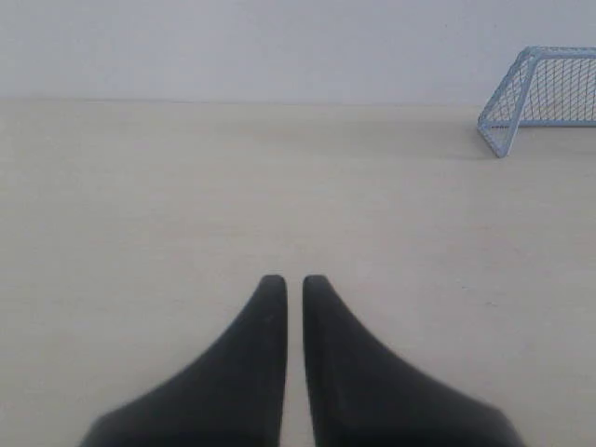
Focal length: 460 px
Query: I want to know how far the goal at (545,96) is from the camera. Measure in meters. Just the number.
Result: 0.593
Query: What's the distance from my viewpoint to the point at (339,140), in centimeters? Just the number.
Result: 59.0
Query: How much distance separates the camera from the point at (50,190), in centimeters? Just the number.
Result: 48.3
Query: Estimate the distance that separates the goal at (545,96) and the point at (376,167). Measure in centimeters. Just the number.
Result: 25.3
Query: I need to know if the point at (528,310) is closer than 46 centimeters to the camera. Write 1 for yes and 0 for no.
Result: 1
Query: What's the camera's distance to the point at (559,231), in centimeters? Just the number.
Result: 43.1
